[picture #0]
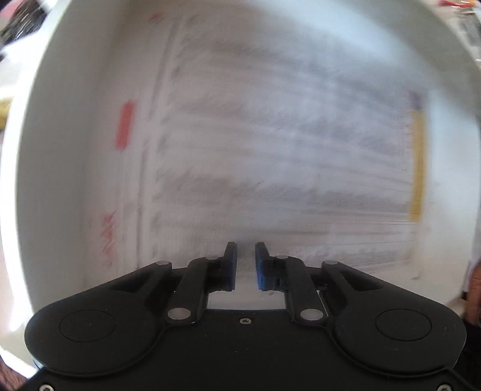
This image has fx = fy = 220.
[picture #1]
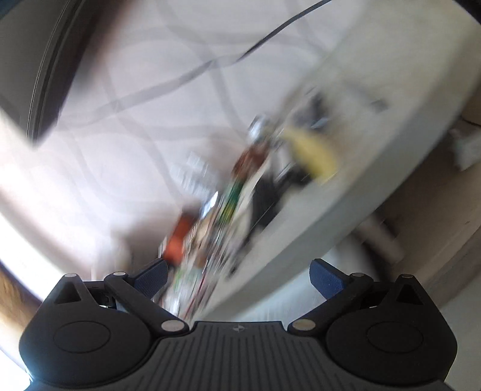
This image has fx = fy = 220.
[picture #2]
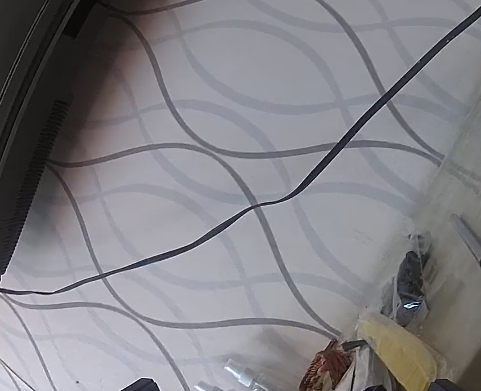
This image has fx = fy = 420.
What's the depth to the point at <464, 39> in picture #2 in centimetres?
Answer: 45.7
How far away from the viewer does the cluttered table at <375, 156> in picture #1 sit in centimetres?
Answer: 12.3
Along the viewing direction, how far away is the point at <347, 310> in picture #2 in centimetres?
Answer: 49.4
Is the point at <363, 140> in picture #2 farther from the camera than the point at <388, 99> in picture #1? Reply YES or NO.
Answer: YES
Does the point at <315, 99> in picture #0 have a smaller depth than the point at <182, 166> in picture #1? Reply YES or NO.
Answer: YES
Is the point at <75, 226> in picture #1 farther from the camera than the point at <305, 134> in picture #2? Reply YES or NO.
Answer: YES
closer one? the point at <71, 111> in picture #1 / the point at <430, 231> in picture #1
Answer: point at <430, 231> in picture #1
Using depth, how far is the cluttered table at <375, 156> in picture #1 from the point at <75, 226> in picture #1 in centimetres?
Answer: 96.1
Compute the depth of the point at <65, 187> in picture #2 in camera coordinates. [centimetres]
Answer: 62.7
